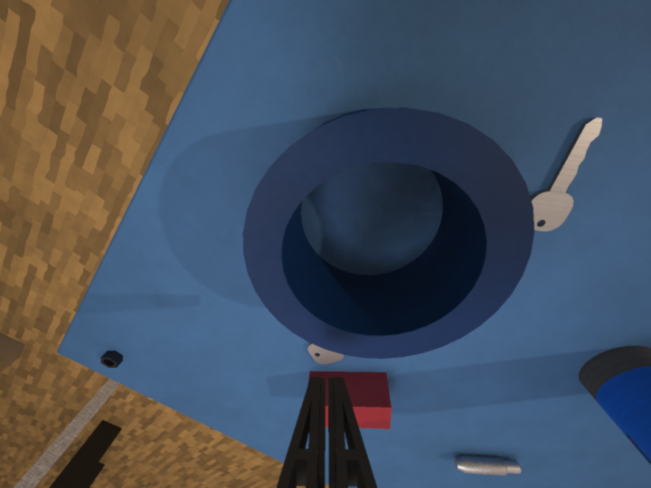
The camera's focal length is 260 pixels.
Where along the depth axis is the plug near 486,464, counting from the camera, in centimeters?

23.2

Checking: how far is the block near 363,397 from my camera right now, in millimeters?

183

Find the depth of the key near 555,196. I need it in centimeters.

12.5

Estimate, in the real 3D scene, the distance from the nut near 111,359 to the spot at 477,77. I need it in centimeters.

30.3

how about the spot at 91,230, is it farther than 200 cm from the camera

No.

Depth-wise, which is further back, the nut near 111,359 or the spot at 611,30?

nut near 111,359

